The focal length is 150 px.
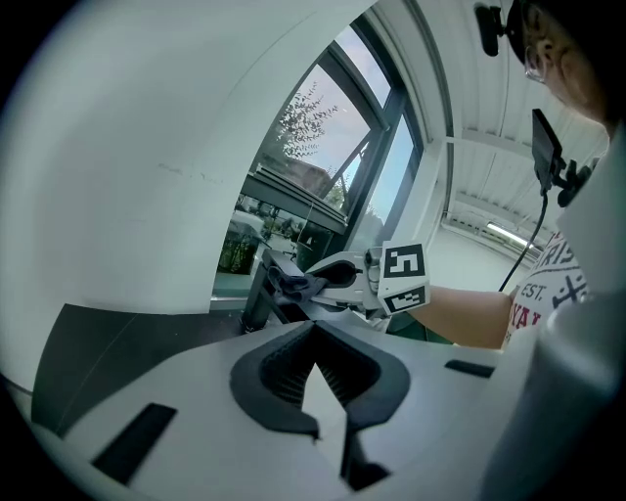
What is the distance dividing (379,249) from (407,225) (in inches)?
62.73

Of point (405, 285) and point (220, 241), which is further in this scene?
point (220, 241)

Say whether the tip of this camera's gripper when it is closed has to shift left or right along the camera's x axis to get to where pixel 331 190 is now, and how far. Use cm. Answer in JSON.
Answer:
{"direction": "right", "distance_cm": 10.0}

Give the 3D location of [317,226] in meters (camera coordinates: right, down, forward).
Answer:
(0.029, -0.149, 0.974)

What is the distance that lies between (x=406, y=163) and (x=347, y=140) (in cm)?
111.5

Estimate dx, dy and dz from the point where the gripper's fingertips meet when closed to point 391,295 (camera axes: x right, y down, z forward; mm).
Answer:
(87, 2, 52)

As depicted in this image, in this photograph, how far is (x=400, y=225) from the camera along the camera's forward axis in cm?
152.0

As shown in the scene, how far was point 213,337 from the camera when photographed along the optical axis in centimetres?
22.9

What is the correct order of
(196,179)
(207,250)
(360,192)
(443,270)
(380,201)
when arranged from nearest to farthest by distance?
(196,179) → (207,250) → (360,192) → (380,201) → (443,270)

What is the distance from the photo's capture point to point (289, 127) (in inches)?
21.43

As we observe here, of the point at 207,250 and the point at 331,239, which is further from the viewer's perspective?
the point at 331,239

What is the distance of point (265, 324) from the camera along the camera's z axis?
0.313 m

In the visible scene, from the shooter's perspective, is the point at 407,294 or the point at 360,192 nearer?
the point at 407,294

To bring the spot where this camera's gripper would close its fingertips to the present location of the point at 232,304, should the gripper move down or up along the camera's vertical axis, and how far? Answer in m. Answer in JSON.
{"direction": "down", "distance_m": 0.251}

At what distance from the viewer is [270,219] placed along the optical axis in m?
0.755

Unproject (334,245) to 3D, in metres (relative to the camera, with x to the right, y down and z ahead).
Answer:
(0.151, -0.027, 1.053)

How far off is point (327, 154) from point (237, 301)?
952 millimetres

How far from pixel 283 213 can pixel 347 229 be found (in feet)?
1.508

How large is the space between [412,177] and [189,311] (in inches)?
87.07

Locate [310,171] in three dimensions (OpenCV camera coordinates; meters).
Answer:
(-0.012, -0.397, 0.710)

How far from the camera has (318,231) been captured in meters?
1.011

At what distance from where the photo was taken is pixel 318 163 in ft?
2.361

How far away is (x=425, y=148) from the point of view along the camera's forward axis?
4.439ft

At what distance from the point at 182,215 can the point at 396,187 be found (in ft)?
5.979

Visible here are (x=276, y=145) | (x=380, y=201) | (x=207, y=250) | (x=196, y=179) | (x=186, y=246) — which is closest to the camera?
(x=196, y=179)

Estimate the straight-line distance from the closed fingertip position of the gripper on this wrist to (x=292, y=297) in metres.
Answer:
0.111

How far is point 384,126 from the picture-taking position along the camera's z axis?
824 mm
